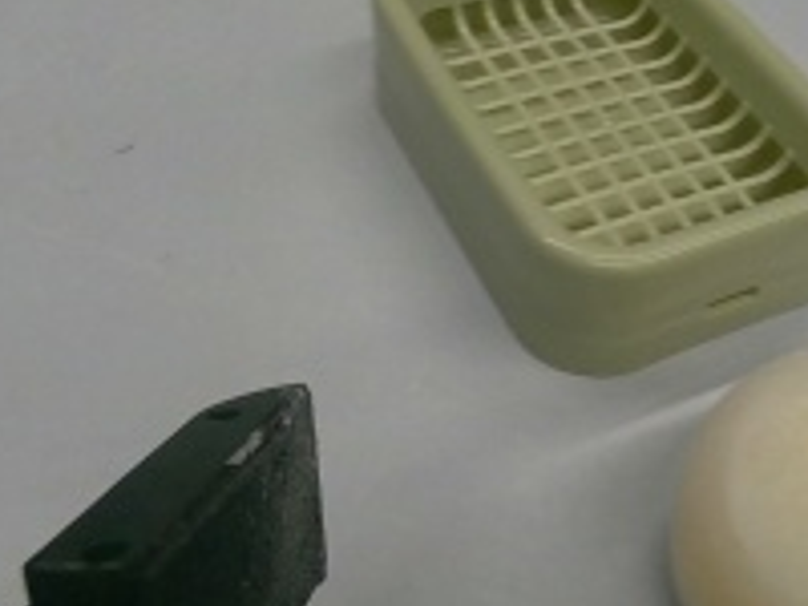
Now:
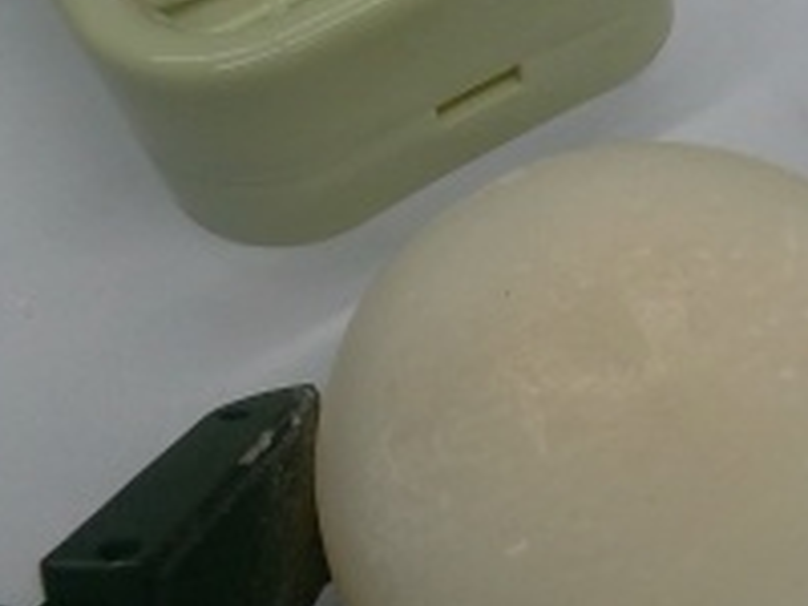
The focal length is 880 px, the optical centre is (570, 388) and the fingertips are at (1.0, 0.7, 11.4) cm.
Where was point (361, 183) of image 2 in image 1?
[652, 344]
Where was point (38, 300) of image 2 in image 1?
[425, 387]
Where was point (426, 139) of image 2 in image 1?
[696, 321]
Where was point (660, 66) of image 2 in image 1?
out of view
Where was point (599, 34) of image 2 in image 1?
[807, 274]
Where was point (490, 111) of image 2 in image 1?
[737, 309]
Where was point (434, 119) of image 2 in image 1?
[705, 310]
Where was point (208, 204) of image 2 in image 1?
[557, 343]
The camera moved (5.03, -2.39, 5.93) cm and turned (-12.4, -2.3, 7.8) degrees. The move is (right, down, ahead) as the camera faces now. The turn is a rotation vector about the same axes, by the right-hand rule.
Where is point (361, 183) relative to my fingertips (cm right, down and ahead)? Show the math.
Same point in image 1: (652, 344)
Lens distortion: small
Corrected for the turn = (652, 344) rotated by (12.4, 2.3, -7.8) degrees = (671, 134)
Shift in x = 671 − 361 = 310 px
Pixels from centre = 671 − 570 = 101 px
Depth = (focal length × move right − pixels from centre × move ahead) / shift = (880 × 5.03 − 101 × 5.93) / 310 = (4426.4 − 598.93) / 310 = 3827.47 / 310 = 12.3 cm
Right of the camera = (x − centre x) × depth / focal length = (361 − 570) × 12.3 / 880 = -2.9 cm
Down from the camera = (y − centre y) × depth / focal length = (183 − 388) × 12.3 / 880 = -2.9 cm
From the fingertips = (right, down, depth) − fingertips = (-2.9, -2.9, 12.3) − (1.0, 0.7, 11.4) = (-3.9, -3.6, 0.9) cm
Between the fingers? no
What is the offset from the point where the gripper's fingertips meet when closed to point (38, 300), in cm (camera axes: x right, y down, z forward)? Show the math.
Same point in image 1: (425, 387)
Lens distortion: small
Corrected for the turn = (425, 387) rotated by (12.4, 2.3, -7.8) degrees = (446, 213)
Shift in x = 446 − 38 = 408 px
Pixels from centre = 446 − 570 = -124 px
Depth = (focal length × move right − pixels from centre × move ahead) / shift = (880 × 5.03 − (-124) × 5.93) / 408 = (4426.4 − (-735.32)) / 408 = 5161.72 / 408 = 12.7 cm
Right of the camera = (x − centre x) × depth / focal length = (38 − 570) × 12.7 / 880 = -7.7 cm
Down from the camera = (y − centre y) × depth / focal length = (300 − 388) × 12.7 / 880 = -1.3 cm
From the fingertips = (right, down, depth) − fingertips = (-7.7, -1.3, 12.7) − (1.0, 0.7, 11.4) = (-8.7, -2.0, 1.3) cm
Between the fingers? no
